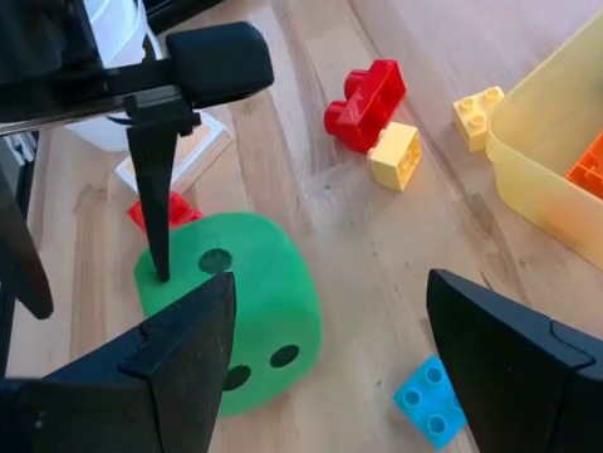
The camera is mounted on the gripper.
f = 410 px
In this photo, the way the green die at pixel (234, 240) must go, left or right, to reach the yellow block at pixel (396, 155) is right.
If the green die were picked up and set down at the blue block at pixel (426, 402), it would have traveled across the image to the right.
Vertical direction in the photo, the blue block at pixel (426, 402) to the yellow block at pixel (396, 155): up.
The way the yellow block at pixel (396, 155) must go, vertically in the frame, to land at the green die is down.
